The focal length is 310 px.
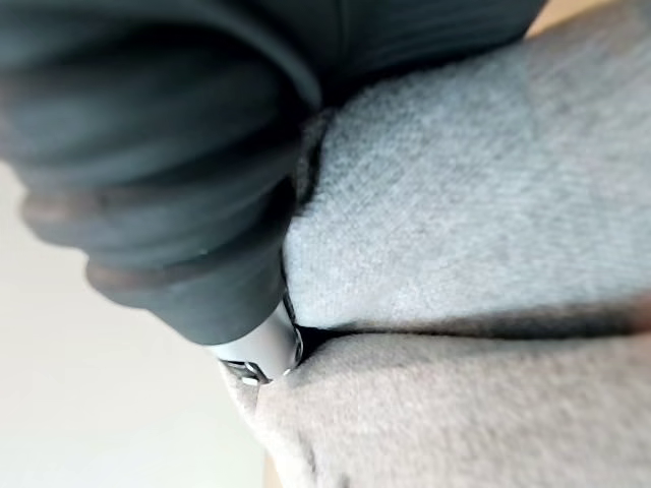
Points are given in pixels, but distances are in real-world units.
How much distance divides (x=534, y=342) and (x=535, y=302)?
1.1cm

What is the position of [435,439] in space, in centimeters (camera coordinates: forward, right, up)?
(7.8, 3.0, -4.7)

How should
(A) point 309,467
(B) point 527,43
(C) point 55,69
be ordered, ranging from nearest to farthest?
(C) point 55,69, (B) point 527,43, (A) point 309,467

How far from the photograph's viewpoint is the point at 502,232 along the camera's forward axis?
70 mm

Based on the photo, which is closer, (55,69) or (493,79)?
(55,69)

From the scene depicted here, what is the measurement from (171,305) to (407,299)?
2.33 inches

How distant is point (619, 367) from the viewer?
62 mm

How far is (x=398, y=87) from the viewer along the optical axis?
6.6 cm

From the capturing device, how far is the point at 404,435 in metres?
0.082

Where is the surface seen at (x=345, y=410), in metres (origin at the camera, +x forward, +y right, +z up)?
(0.086, 0.008, -0.043)

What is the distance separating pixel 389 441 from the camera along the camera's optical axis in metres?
0.083

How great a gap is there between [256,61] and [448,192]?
0.050m

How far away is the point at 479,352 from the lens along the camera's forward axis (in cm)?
8.1

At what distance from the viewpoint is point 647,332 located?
0.061m

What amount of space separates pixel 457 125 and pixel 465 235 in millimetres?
25

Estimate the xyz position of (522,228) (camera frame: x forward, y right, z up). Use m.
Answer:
(0.068, 0.045, 0.006)

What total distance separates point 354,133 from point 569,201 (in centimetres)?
4.6

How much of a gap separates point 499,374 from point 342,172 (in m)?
0.063

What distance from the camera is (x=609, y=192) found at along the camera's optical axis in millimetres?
54

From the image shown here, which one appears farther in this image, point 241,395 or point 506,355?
point 241,395

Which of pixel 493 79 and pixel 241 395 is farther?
pixel 241 395

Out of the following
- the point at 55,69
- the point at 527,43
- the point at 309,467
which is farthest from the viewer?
the point at 309,467

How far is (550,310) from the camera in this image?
75 mm
